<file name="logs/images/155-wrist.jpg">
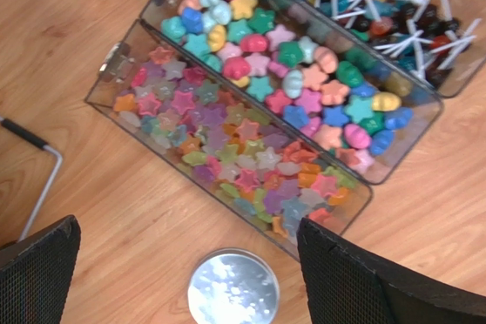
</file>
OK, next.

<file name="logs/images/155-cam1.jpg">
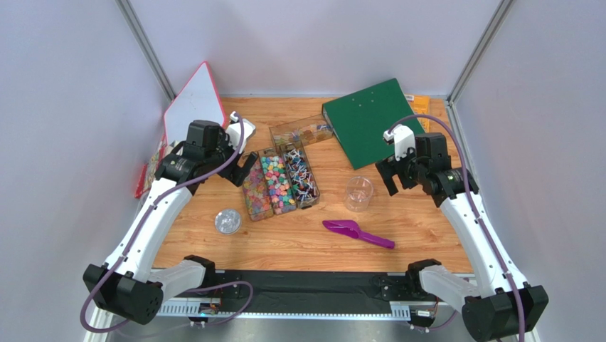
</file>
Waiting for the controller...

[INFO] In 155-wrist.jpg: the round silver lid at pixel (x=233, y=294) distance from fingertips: 227 millimeters
